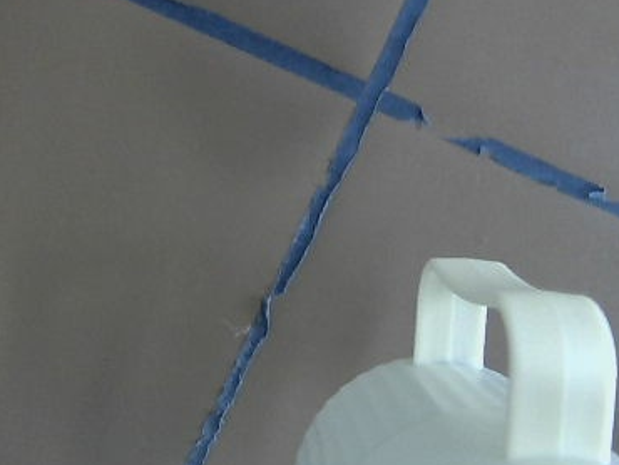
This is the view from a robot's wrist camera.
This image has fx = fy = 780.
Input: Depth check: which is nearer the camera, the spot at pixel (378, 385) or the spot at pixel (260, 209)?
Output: the spot at pixel (378, 385)
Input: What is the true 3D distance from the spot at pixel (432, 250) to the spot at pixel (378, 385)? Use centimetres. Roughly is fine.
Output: around 19 cm
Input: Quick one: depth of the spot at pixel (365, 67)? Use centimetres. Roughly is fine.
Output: around 35 cm
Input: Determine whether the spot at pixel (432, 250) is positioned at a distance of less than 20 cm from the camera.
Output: no
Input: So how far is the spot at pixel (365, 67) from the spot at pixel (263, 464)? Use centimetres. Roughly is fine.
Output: around 20 cm
